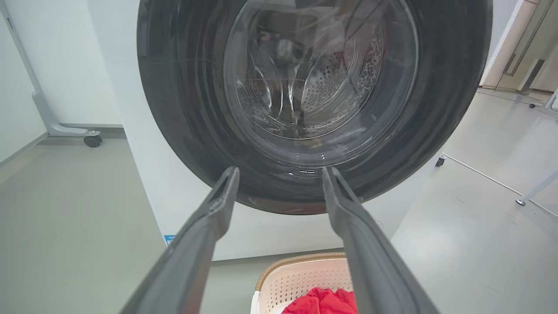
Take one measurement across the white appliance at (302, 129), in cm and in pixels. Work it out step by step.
Physical size ≈ 55.1 cm
Opposite edges: (125, 129), (452, 129)
Size in pixels = 452 − 125 = 327 px
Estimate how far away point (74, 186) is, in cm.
75.6
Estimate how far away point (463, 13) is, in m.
0.265
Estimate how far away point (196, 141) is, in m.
0.332
